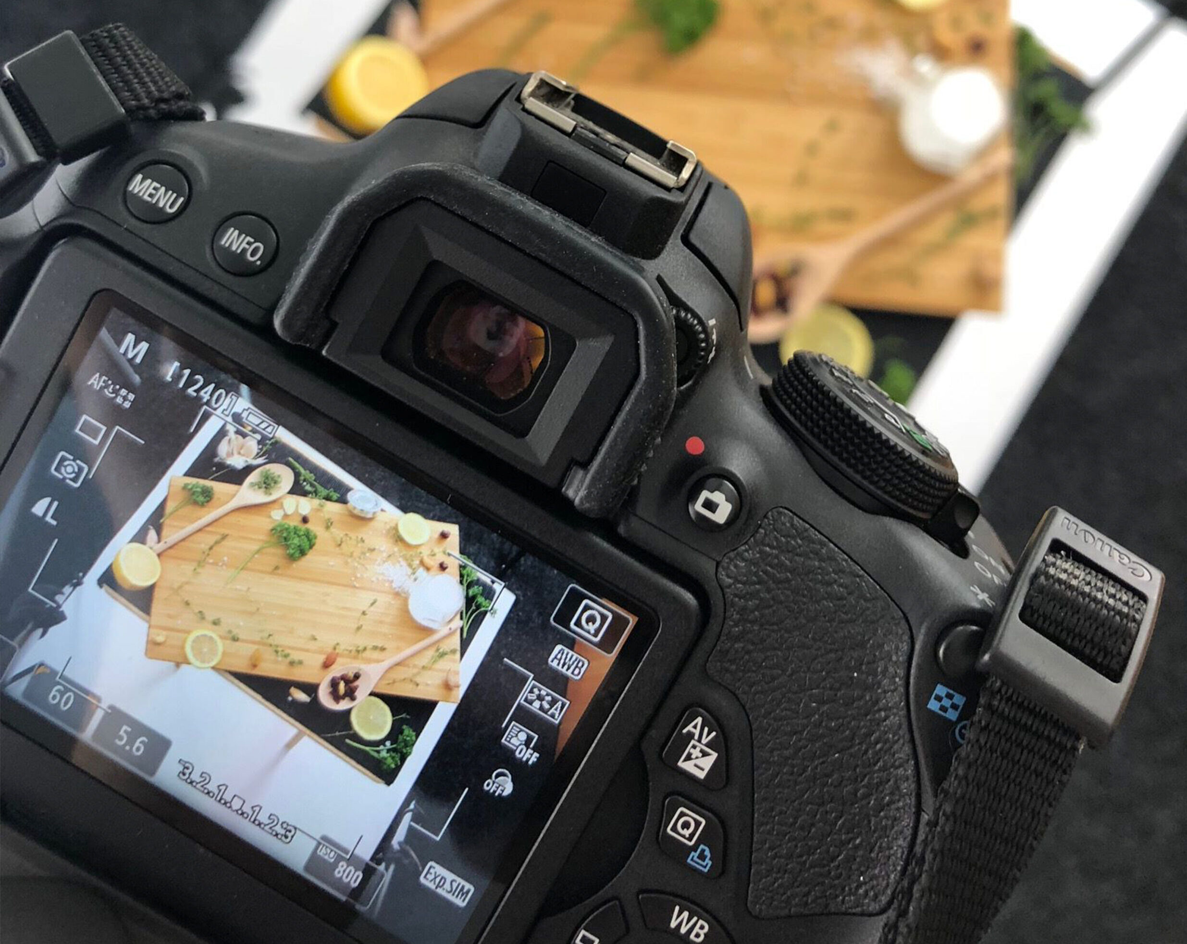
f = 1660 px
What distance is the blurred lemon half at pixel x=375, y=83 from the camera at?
About 990 millimeters from the camera.
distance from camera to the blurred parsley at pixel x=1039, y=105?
Looks like 1070 millimeters.
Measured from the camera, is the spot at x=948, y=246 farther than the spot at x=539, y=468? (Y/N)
Y
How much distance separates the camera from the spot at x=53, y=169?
Looks like 707 millimeters.
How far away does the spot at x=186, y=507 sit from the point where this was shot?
It's roughly 713 millimeters from the lens.
